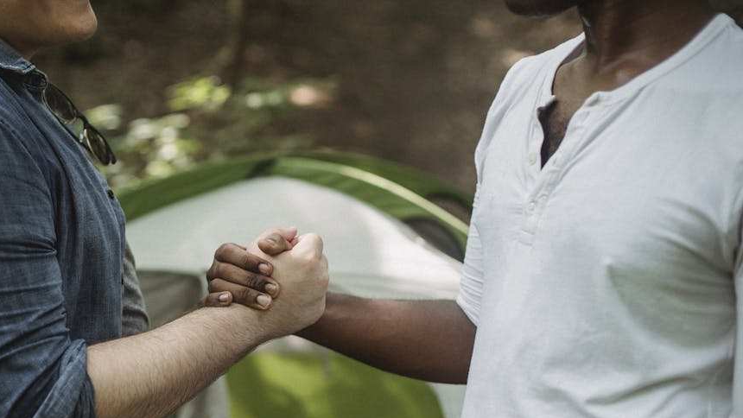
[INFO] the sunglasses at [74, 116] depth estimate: 1.62 metres.
